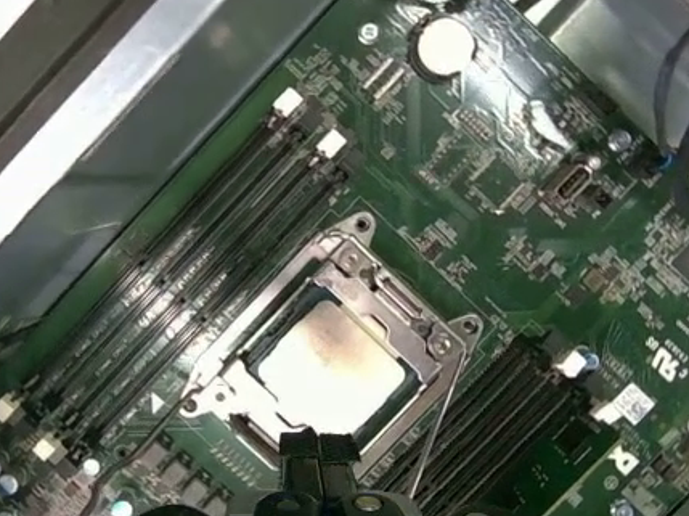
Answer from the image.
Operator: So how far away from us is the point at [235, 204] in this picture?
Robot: 9.2in.
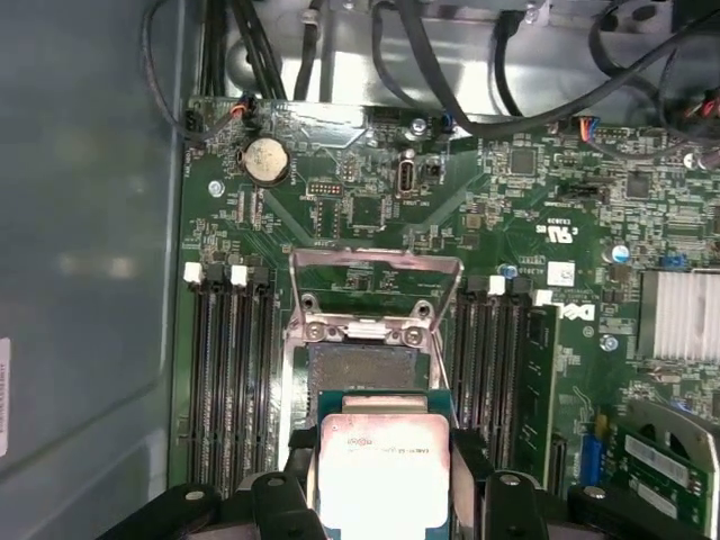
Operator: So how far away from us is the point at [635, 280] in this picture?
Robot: 8.6in.
